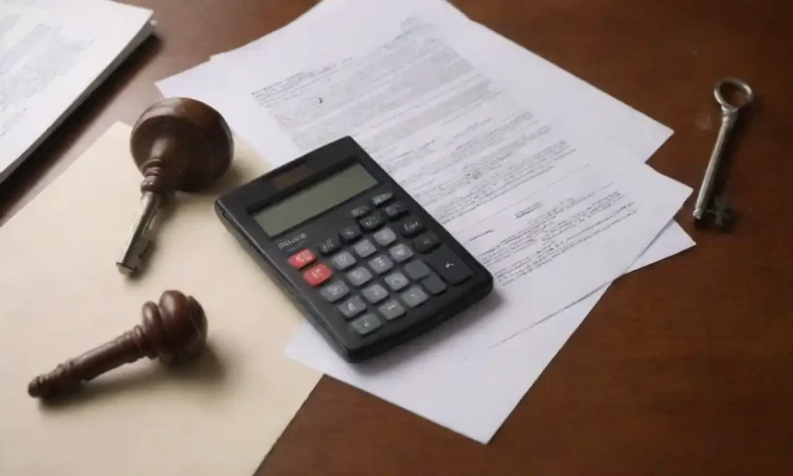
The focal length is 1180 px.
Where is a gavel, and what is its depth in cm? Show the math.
Pixel: (143, 339)
Edges: (28, 392), (204, 314)
Size in the image = √((204 - 28)² + (392 - 314)²) = 193 px
True size ≈ 9.4 cm
Distance = focal length · true size / size in the image = 1180 · 9.4 / 193 = 57.5 cm
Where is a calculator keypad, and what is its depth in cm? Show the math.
Pixel: (380, 265)
Edges: (293, 267), (456, 256)
Size in the image = √((456 - 293)² + (267 - 256)²) = 163 px
True size ≈ 8.5 cm
Distance = focal length · true size / size in the image = 1180 · 8.5 / 163 = 61.5 cm
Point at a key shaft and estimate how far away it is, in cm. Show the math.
Pixel: (721, 139)
Edges: (697, 219), (736, 77)
Size in the image = √((736 - 697)² + (219 - 77)²) = 147 px
True size ≈ 8.7 cm
Distance = focal length · true size / size in the image = 1180 · 8.7 / 147 = 69.8 cm
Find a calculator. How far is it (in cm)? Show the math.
Pixel: (353, 249)
Edges: (243, 184), (460, 311)
Size in the image = √((460 - 243)² + (311 - 184)²) = 251 px
True size ≈ 13.2 cm
Distance = focal length · true size / size in the image = 1180 · 13.2 / 251 = 62.1 cm
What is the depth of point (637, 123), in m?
0.725
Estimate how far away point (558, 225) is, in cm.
66.3
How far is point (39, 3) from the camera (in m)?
0.781
